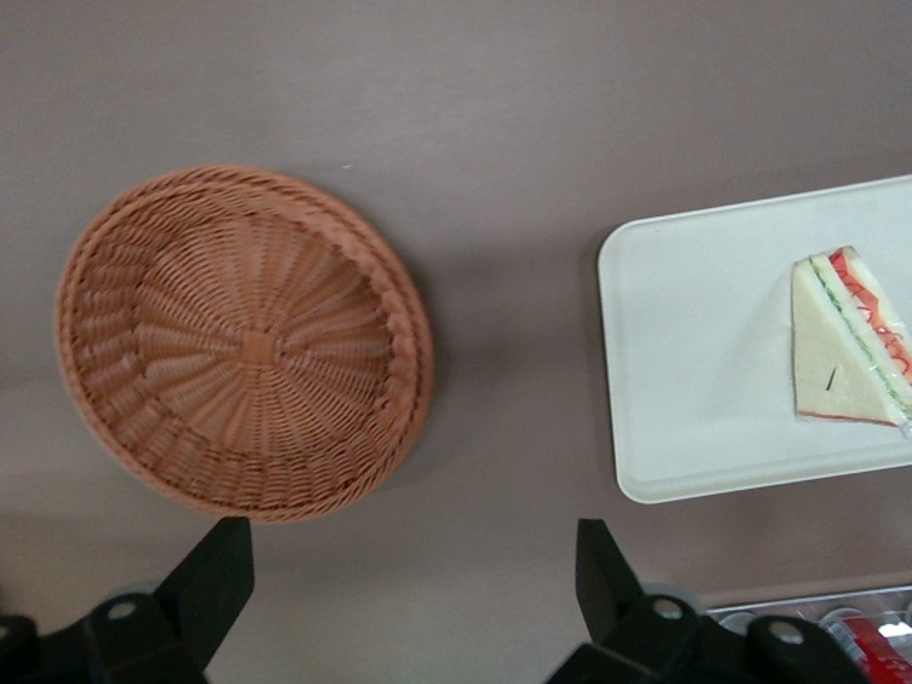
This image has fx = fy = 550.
The round reddish-brown wicker basket is roughly 0.287 metres across.
From the lens, the round reddish-brown wicker basket is about 0.469 metres away.
